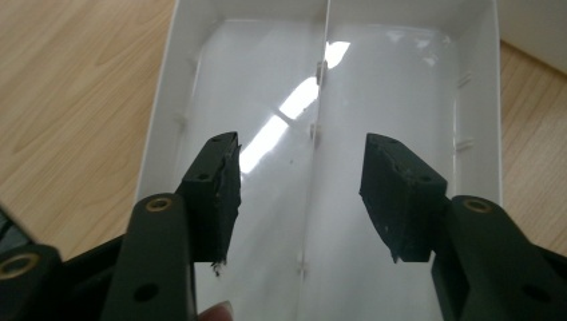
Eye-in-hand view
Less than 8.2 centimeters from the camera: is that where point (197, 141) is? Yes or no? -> no
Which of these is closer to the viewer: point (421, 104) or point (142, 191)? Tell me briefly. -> Point (142, 191) is the nearer one.
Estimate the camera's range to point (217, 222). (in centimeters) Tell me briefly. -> That's 8.2 centimeters.
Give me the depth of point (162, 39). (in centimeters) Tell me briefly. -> Roughly 19.0 centimeters.
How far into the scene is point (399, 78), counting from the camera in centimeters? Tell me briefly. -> About 17.3 centimeters.
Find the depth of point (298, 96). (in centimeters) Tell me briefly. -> It's about 17.5 centimeters away.
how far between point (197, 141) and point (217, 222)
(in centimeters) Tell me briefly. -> I get 10.2 centimeters.
